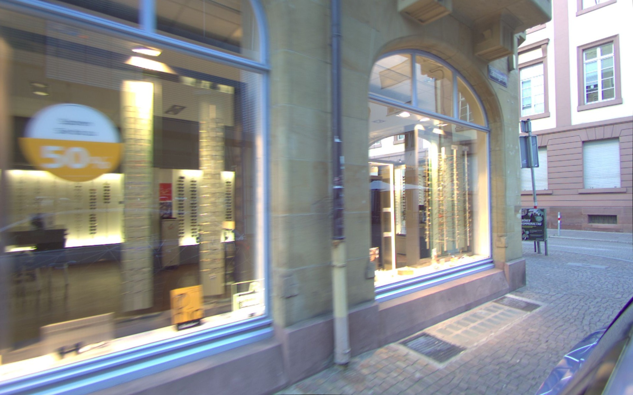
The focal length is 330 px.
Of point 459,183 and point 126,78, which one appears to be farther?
point 459,183

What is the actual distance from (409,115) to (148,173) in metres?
3.36

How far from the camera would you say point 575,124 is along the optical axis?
50.8 feet

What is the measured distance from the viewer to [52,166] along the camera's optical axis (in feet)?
6.31

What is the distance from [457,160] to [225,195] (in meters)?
3.95

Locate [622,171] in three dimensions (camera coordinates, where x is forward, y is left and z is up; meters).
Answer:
(14.42, -13.69, 0.97)

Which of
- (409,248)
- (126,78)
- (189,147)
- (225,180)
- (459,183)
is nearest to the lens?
(126,78)

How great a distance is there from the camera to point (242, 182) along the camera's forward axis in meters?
2.94

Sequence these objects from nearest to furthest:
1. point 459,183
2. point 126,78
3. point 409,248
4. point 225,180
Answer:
point 126,78 < point 225,180 < point 459,183 < point 409,248

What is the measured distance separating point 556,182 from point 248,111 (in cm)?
1826

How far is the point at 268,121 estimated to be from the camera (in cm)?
283

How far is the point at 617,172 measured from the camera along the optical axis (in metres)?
14.5

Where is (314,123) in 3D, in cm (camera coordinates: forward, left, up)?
(286, -2, 59)

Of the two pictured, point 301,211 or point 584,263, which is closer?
point 301,211

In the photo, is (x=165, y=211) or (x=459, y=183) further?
(x=165, y=211)

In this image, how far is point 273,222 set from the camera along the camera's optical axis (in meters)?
2.77

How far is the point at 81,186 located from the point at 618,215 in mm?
20439

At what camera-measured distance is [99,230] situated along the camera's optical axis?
28.0 ft

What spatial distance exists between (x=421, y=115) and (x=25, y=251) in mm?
7711

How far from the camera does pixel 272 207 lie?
9.14 feet

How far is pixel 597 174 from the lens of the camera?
1509 centimetres

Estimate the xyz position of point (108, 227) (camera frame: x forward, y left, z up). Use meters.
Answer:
(8.63, 5.38, -0.87)

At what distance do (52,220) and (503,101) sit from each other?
701cm
